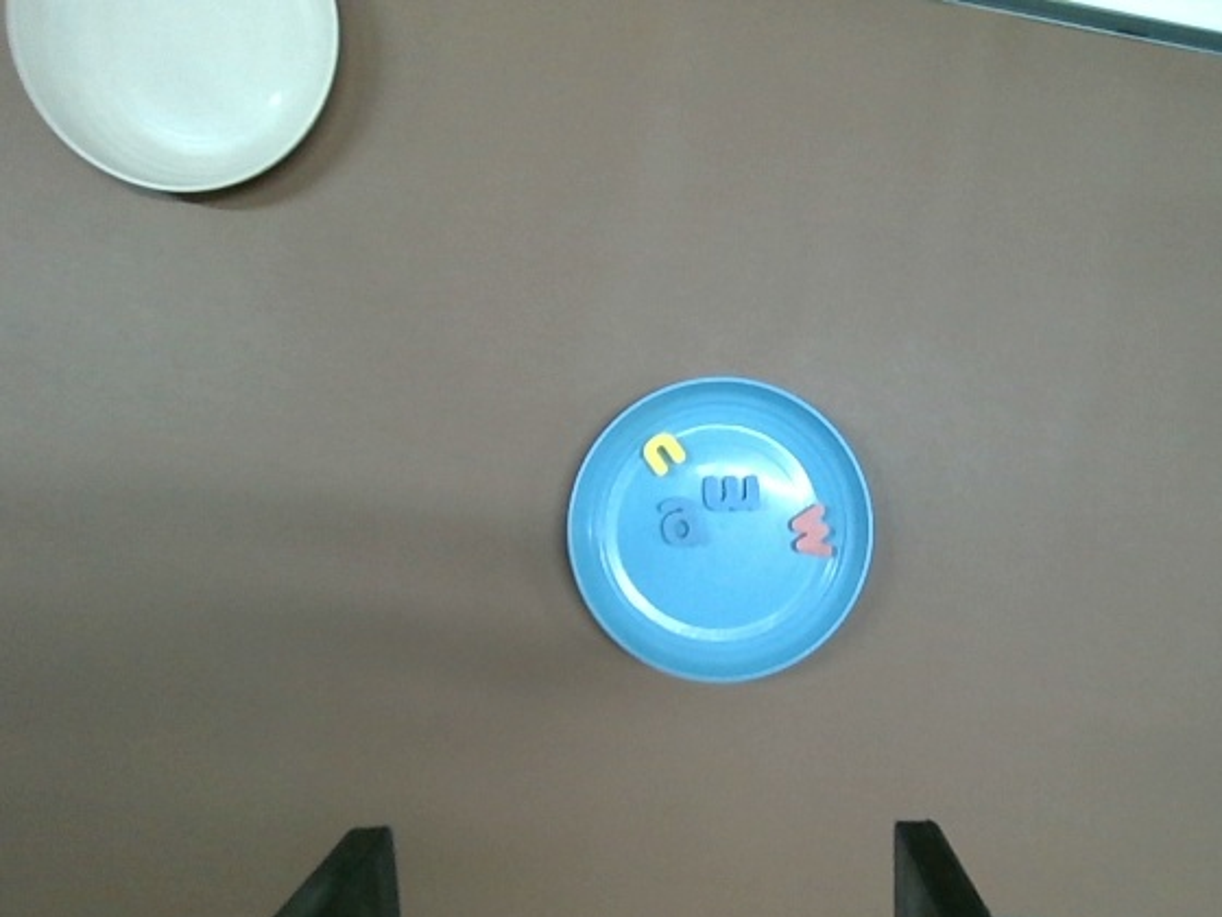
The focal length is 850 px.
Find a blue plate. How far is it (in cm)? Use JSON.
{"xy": [703, 618], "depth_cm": 56.5}
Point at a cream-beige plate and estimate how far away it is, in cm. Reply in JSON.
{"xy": [173, 77], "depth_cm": 53.6}
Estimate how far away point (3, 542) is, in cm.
55.8
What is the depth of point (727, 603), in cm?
56.5
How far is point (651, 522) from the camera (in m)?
0.561
